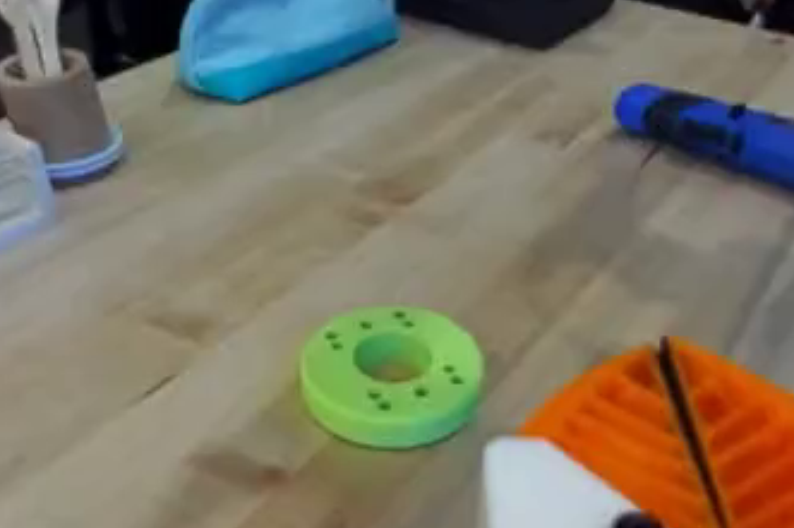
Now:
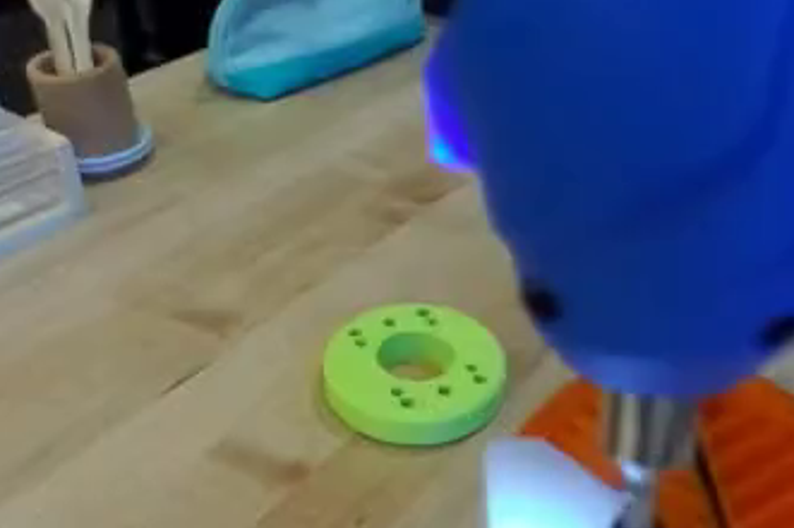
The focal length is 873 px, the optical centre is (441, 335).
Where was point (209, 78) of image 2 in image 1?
[181, 80]
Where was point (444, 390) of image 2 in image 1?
[422, 391]
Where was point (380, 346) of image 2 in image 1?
[356, 349]
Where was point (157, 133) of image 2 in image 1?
[127, 137]
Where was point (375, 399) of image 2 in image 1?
[353, 402]
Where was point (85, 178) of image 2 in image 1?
[54, 184]
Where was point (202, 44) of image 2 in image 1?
[174, 47]
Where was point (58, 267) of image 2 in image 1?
[29, 274]
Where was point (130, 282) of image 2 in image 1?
[103, 288]
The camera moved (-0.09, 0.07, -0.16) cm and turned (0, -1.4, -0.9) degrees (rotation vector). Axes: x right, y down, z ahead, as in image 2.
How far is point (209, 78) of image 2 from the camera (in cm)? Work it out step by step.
Match in image 1: (181, 80)
Lens distortion: small
Corrected for the turn = (181, 80) rotated by (0, 1.4, 0.9) degrees = (208, 78)
Disparity in x = 208 - 209 = -1 px, too small to triangulate
Estimated depth ≈ 72.2 cm
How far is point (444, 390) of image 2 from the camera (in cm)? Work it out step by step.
Match in image 1: (422, 391)
Lens distortion: small
Corrected for the turn = (422, 391) rotated by (0, 1.4, 0.9) degrees = (442, 391)
Disparity in x = 442 - 444 = -2 px, too small to triangulate
Estimated depth ≈ 40.5 cm
